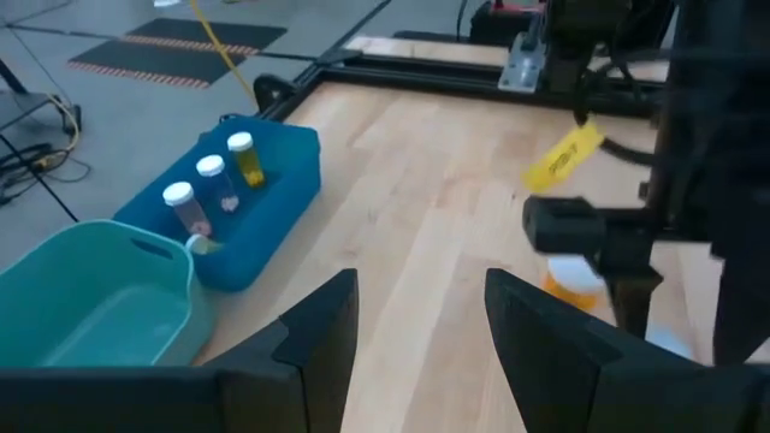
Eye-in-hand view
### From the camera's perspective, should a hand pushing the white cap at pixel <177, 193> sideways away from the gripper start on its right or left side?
right

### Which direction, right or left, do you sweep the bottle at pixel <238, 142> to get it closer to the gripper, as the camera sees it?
right

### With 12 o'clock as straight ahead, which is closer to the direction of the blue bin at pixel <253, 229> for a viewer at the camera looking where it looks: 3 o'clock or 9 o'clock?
9 o'clock

